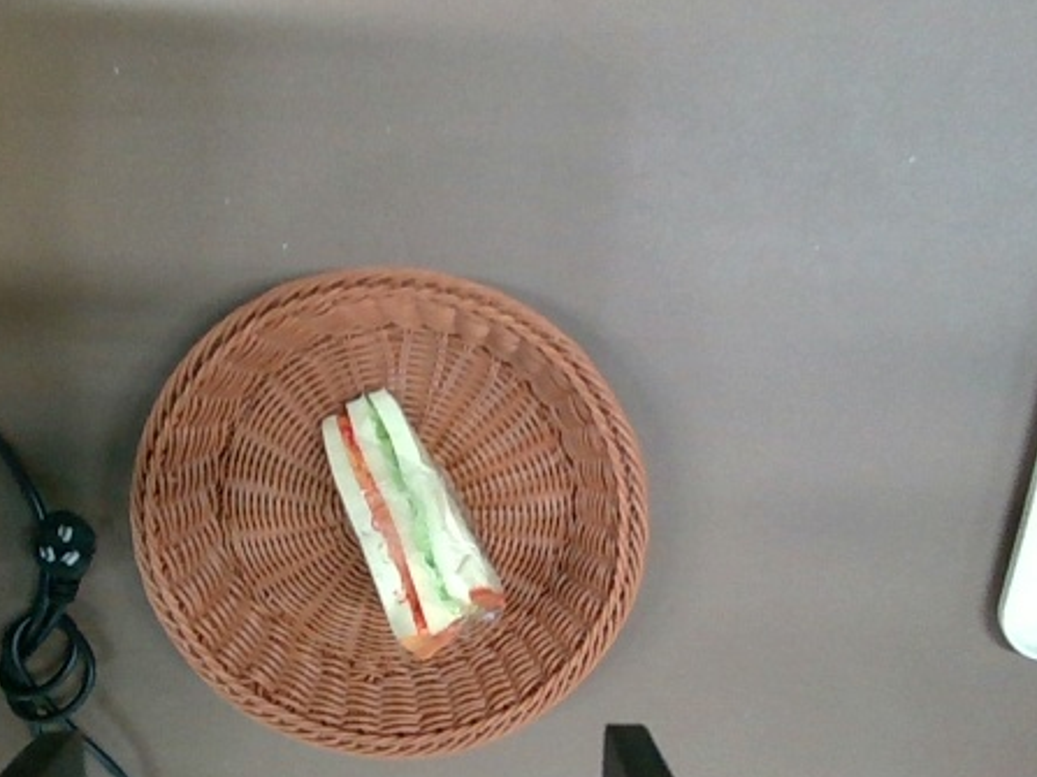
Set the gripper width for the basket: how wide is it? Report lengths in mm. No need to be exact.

297 millimeters

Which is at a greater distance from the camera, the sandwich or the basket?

The basket

